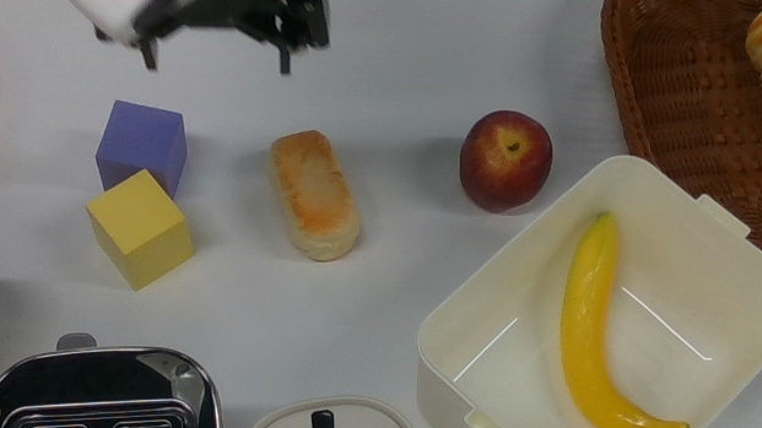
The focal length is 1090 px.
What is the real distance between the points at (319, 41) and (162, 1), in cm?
16.2
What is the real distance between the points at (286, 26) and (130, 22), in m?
0.172
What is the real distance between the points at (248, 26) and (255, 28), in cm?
0.5
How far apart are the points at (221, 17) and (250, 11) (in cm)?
4.6
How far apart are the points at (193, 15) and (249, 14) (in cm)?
5.7
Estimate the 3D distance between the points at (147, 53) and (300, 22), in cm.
10.5
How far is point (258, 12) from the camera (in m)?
0.680
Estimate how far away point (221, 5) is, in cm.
62.5
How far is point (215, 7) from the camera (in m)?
0.628
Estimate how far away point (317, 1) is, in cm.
66.7
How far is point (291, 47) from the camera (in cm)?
72.0
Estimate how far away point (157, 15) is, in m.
0.702
